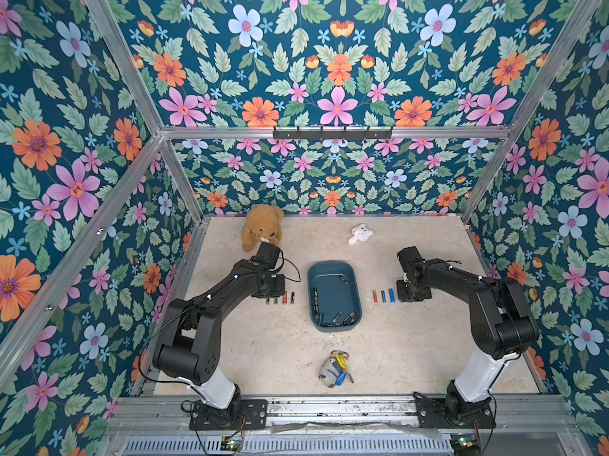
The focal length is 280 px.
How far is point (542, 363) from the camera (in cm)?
85.5
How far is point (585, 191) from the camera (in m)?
0.715
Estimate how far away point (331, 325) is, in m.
0.903
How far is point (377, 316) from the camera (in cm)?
93.8
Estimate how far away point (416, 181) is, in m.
1.134
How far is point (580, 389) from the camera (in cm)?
73.1
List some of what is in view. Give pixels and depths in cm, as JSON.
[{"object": "teal plastic storage box", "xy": [335, 297], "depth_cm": 97.5}, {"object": "small white plush bunny", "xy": [360, 232], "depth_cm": 113.1}]
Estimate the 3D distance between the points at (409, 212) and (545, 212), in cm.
50.4
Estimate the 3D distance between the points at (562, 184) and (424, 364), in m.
0.647
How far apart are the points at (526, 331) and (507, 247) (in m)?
0.608
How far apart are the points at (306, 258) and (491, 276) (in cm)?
72.8
